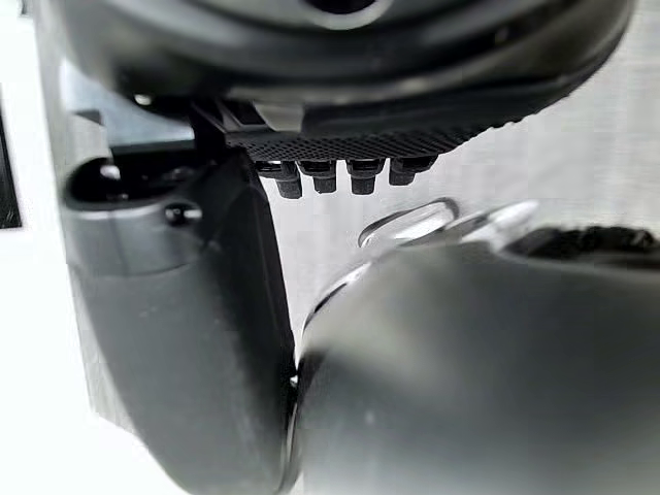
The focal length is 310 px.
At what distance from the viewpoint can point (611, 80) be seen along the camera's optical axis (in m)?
0.529

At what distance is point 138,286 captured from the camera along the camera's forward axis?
0.052m

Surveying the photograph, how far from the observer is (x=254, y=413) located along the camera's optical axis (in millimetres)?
67

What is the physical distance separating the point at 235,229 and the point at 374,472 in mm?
54

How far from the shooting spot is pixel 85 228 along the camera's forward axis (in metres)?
0.047

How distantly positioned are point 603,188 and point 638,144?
0.282 feet

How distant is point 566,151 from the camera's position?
571 mm

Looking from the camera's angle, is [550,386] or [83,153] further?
[83,153]

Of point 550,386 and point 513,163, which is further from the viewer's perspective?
point 513,163

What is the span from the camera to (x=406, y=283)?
0.277 feet

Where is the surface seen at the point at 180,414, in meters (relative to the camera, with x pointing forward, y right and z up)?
(0.064, -0.032, -0.034)

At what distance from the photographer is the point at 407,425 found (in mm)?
61

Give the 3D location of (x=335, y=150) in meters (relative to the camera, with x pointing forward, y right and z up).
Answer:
(0.083, 0.000, 0.027)

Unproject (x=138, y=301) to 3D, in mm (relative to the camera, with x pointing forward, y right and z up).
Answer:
(53, -34, -9)

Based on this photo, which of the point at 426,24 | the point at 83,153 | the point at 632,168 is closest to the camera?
the point at 426,24

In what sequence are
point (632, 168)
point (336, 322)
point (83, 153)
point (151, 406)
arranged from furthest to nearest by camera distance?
1. point (83, 153)
2. point (632, 168)
3. point (336, 322)
4. point (151, 406)

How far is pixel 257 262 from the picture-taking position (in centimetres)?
6.2

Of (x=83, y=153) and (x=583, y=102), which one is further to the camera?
(x=83, y=153)

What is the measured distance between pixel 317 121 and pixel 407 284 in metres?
0.047

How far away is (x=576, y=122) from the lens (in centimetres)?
55.7

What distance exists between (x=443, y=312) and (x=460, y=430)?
0.028 m

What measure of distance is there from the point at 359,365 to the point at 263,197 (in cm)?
4.5

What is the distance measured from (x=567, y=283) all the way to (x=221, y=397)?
7.5 centimetres
